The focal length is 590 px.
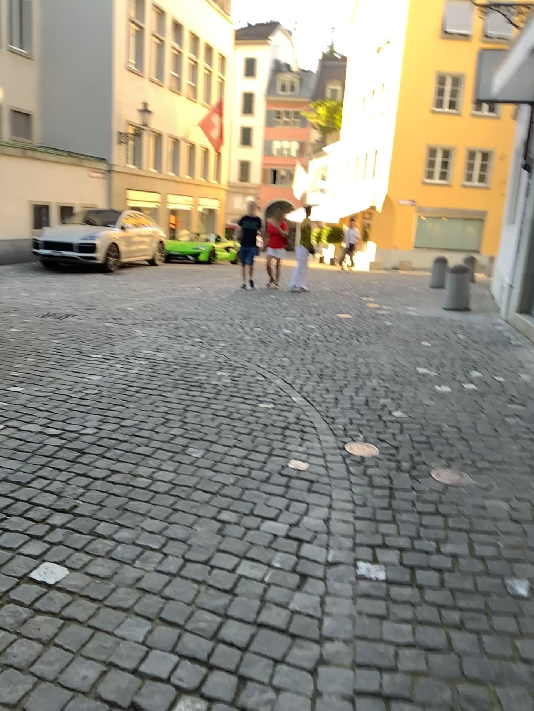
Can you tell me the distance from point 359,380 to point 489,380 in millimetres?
1051

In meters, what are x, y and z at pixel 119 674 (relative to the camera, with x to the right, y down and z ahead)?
(-0.40, 0.90, 1.62)

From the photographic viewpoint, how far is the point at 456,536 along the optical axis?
2.43 meters

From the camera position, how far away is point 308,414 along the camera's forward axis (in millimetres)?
3896

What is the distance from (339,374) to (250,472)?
2061 mm

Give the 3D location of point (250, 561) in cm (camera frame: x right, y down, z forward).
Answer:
(-6, 79, 220)

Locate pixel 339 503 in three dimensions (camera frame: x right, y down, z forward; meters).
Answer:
(0.33, 0.71, 2.70)

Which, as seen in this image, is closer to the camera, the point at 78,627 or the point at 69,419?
the point at 78,627

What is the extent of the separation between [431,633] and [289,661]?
47 centimetres

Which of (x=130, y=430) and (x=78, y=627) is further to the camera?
(x=130, y=430)

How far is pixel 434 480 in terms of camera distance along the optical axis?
2932 millimetres

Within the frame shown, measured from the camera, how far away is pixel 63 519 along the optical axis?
2352 millimetres

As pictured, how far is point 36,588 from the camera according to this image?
6.35ft

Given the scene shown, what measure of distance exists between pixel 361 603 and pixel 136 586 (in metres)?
0.77

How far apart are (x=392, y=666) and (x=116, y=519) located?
47.1 inches

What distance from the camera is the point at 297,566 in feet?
7.21

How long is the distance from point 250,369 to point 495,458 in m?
2.23

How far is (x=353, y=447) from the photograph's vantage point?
330 centimetres

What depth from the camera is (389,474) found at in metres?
3.00

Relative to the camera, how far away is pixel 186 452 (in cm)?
311
